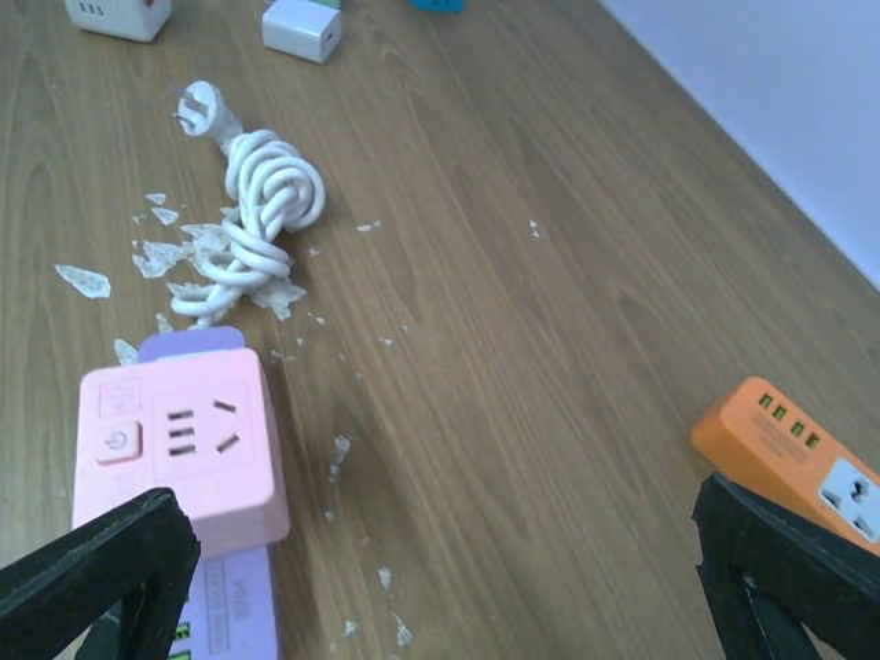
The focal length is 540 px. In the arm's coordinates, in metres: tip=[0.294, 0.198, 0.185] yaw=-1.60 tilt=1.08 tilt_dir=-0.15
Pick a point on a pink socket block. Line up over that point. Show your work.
Pink socket block: pixel (184, 425)
Going straight down, the gripper lands at: (365, 626)
Gap right in the image ≈ -0.071 m
Gap up in the image ≈ 0.050 m
Image right, in the arm's axes = (cos(yaw), sin(yaw)) = (cos(-1.60), sin(-1.60)) = (-0.029, -1.000)
Image up, in the arm's axes = (-sin(yaw), cos(yaw)) = (1.000, -0.029)
Move = gap right × image right + gap up × image up = -0.071 × (-0.029, -1.000) + 0.050 × (1.000, -0.029) = (0.052, 0.070) m
Goal = tip + move = (0.294, 0.198) + (0.052, 0.070) = (0.346, 0.268) m
Length of the move = √(0.052² + 0.070²) = 0.087 m
Lined up before moving (within 0.02 m)? 0.087 ≥ 0.02, so no
